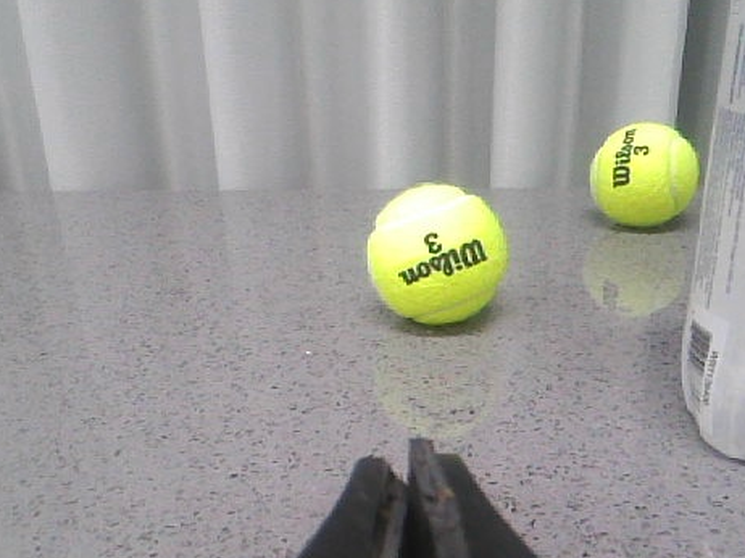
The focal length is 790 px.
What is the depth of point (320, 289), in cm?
44.4
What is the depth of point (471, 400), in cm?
32.1
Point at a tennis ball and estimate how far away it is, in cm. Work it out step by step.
Position in the image: (437, 242)
Edges: (411, 317), (462, 190)
Size in the image = √((462 − 411)² + (317 − 190)²) = 137 px
True size ≈ 6.5 cm
Depth = focal length × true size / size in the image = 790 × 6.5 / 137 = 37.5 cm
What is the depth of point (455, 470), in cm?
11.4
